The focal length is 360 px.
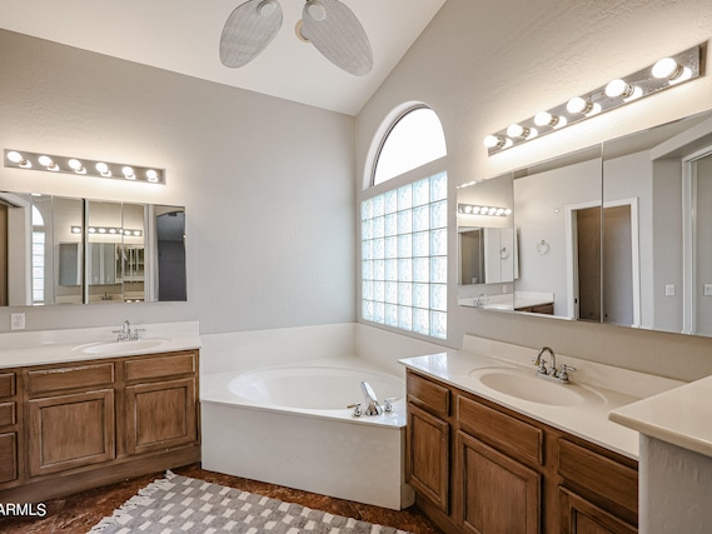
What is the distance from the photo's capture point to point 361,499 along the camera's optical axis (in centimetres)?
219

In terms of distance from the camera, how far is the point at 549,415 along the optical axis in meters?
1.34

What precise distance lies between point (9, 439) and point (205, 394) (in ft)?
3.49

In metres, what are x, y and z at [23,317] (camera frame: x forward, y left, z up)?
(2.53, 2.35, -0.35)

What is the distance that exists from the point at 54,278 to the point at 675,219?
12.0 ft

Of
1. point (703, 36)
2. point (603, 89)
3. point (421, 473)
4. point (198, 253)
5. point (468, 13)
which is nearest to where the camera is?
point (703, 36)

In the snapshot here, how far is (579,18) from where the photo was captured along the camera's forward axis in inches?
68.0

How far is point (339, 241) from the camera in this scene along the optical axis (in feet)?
12.2

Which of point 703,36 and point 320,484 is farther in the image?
point 320,484

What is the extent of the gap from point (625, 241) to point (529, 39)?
1232mm

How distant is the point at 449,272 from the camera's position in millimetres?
2587

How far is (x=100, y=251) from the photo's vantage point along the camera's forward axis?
2.77 meters

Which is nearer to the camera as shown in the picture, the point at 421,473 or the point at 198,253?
the point at 421,473

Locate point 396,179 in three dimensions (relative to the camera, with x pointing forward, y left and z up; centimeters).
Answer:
(316, -35, 77)

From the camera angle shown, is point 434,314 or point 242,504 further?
point 434,314

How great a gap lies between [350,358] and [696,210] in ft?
9.48

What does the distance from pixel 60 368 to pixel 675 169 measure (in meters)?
3.30

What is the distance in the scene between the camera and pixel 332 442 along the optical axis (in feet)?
7.38

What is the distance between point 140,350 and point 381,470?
1.75 m

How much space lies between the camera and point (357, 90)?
11.1 feet

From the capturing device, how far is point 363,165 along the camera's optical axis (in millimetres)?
3623

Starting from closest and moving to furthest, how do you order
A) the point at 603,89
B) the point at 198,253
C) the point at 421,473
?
the point at 603,89 → the point at 421,473 → the point at 198,253

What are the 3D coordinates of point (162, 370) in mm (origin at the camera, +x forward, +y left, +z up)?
(2451, 1324, -709)
